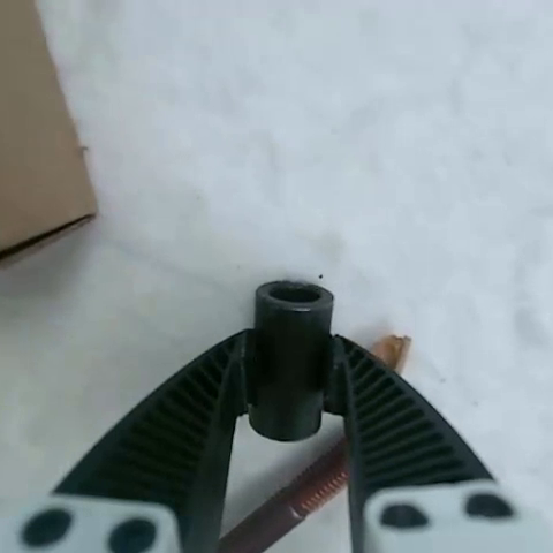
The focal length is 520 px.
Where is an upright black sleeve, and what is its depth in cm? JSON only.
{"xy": [294, 309], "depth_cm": 12.4}
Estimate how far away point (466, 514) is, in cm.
7.6
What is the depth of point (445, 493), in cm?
7.9
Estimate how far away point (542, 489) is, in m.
0.168
